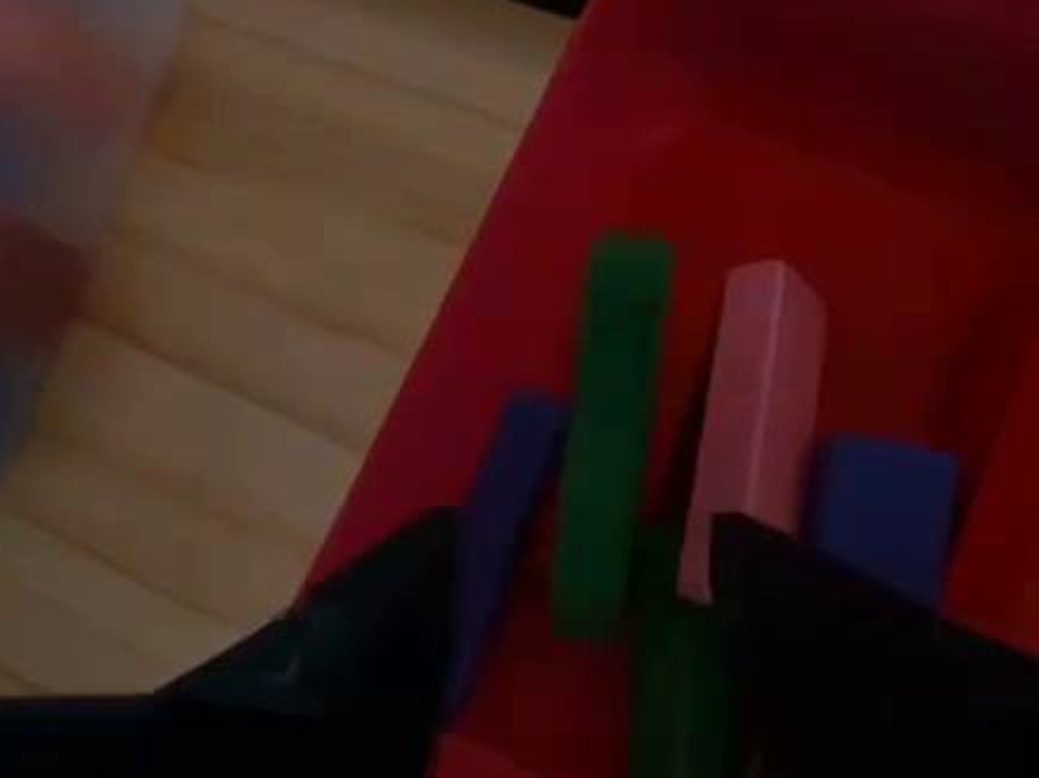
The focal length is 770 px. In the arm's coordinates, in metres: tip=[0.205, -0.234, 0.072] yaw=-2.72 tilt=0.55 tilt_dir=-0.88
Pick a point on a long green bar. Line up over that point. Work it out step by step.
Long green bar: at (614, 403)
Where the gripper would land: (610, 536)
Offset right in the picture ≈ 0.001 m
Offset up in the picture ≈ 0.025 m
Picture right, in the arm's axes = (cos(yaw), sin(yaw)) = (cos(-2.72), sin(-2.72)) = (-0.912, -0.409)
Picture up, in the arm's axes = (-sin(yaw), cos(yaw)) = (0.409, -0.912)
Move = offset right × picture right + offset up × picture up = 0.001 × (-0.912, -0.409) + 0.025 × (0.409, -0.912) = (0.009, -0.023) m
Goal = tip + move = (0.205, -0.234) + (0.009, -0.023) = (0.214, -0.257) m
Length of the move = √(0.009² + (-0.023)²) = 0.025 m
Lined up to begin with (within 0.02 m)? 0.025 ≥ 0.02, so no
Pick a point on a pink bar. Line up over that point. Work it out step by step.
Pink bar: at (763, 403)
Where the gripper would land: (610, 536)
Offset right in the picture ≈ 0.030 m
Offset up in the picture ≈ 0.026 m
Picture right, in the arm's axes = (cos(yaw), sin(yaw)) = (cos(-2.72), sin(-2.72)) = (-0.912, -0.409)
Picture up, in the arm's axes = (-sin(yaw), cos(yaw)) = (0.409, -0.912)
Move = offset right × picture right + offset up × picture up = 0.030 × (-0.912, -0.409) + 0.026 × (0.409, -0.912) = (-0.017, -0.036) m
Goal = tip + move = (0.205, -0.234) + (-0.017, -0.036) = (0.188, -0.270) m
Length of the move = √((-0.017)² + (-0.036)²) = 0.040 m
Lined up to begin with (within 0.02 m)? 0.040 ≥ 0.02, so no
